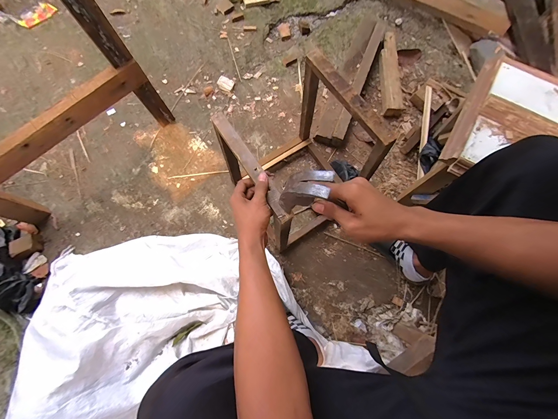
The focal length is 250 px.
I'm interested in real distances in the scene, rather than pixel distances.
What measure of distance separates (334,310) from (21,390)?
0.729 m

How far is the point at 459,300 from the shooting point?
42.3cm

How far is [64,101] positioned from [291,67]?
28.91 inches

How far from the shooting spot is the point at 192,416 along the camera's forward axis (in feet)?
0.916

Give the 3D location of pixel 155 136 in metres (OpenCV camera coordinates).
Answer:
(-0.447, -0.265, 0.916)

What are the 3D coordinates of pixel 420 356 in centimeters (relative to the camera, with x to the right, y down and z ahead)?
(31.8, 33.2, 56.9)

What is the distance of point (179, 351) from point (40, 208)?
2.142ft

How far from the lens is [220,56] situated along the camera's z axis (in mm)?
989

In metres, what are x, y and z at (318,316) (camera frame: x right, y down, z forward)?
(0.118, 0.318, 0.750)

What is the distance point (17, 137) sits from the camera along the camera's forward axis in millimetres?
622

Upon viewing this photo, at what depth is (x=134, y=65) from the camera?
0.685 metres

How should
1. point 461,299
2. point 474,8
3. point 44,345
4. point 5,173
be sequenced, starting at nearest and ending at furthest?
point 461,299
point 44,345
point 5,173
point 474,8

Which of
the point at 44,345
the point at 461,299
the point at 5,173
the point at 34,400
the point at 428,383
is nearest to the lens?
the point at 428,383

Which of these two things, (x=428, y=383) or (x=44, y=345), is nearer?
(x=428, y=383)

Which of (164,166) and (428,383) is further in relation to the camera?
(164,166)

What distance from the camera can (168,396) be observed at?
0.285 m

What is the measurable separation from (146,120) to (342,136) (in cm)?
71.5

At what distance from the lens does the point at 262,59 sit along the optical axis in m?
1.001

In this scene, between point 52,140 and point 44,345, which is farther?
point 52,140

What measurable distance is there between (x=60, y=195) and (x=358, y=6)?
136.9 centimetres

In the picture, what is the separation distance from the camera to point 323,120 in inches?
34.30

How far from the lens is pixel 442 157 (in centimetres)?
56.7

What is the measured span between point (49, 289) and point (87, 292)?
0.239m
